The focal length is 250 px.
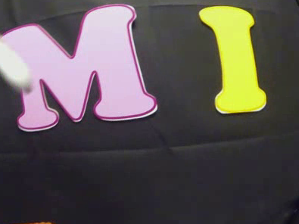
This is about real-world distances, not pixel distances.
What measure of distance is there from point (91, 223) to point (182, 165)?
0.318 meters

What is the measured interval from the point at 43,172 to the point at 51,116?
0.177 meters

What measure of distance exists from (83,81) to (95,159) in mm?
220

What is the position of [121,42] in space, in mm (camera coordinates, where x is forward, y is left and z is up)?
(530, 52, 176)

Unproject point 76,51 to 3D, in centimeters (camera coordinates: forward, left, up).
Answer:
(52.6, 15.7, 16.2)

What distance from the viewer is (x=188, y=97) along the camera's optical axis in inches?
22.45

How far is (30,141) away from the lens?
1.828 feet

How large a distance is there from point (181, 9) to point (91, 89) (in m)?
0.323

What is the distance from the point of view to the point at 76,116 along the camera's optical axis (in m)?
0.561

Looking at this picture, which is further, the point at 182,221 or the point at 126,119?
the point at 182,221

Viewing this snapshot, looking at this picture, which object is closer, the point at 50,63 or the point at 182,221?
the point at 50,63

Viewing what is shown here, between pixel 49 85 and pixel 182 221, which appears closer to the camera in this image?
pixel 49 85

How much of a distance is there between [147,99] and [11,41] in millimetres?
371

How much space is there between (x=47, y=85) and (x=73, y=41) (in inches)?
5.44

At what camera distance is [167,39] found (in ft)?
1.789

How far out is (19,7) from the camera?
508 mm

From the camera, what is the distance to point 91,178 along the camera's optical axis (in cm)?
58.9

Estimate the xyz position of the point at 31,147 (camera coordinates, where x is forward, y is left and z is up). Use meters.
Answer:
(0.559, 0.303, -0.104)

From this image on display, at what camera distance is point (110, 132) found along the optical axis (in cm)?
57.5

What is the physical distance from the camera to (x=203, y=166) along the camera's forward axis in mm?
613

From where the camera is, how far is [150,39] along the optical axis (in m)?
0.541
